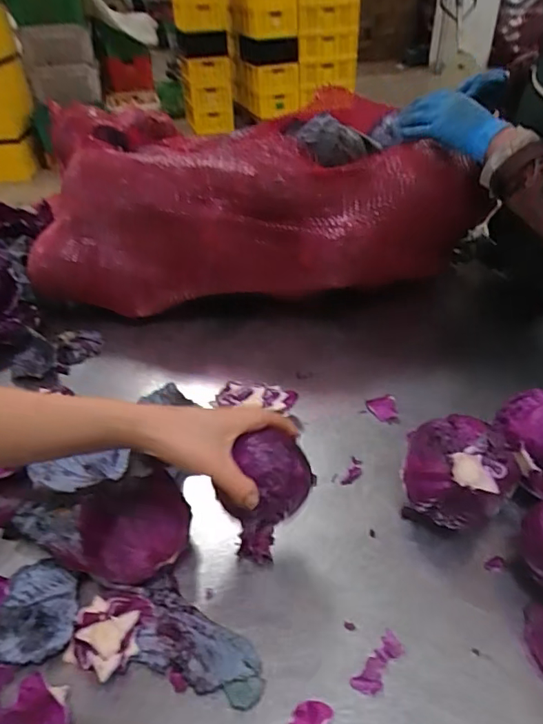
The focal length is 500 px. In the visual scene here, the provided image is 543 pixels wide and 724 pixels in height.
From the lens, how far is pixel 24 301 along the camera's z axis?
0.838 metres

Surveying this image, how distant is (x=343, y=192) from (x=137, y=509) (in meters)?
0.521

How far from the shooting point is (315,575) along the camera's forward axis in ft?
1.656

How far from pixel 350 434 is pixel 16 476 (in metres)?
0.408

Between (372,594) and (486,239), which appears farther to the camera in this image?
(486,239)

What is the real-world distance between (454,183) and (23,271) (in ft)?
2.373

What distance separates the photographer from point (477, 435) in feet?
1.612

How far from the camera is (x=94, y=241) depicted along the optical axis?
76.5cm

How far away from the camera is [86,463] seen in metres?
0.610

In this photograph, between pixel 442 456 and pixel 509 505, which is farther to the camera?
pixel 509 505

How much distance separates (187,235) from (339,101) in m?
0.370

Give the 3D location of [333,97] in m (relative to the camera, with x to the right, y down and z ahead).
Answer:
(0.105, -0.447, 0.841)

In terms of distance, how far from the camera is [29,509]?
1.809 ft

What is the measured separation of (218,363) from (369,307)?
12.25 inches

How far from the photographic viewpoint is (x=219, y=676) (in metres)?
0.424

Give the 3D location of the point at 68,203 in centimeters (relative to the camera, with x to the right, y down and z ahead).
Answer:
(-32.2, -25.2, 79.1)

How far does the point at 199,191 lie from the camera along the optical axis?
74.3cm

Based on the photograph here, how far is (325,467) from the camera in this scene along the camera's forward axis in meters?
0.604

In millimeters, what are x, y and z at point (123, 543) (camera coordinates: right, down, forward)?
(-155, 189, 519)

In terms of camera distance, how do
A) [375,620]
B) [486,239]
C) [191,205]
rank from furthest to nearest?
[486,239], [191,205], [375,620]

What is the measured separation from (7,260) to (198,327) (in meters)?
0.371

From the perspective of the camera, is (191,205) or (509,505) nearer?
(509,505)

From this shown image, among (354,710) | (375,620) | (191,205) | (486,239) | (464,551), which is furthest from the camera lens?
(486,239)
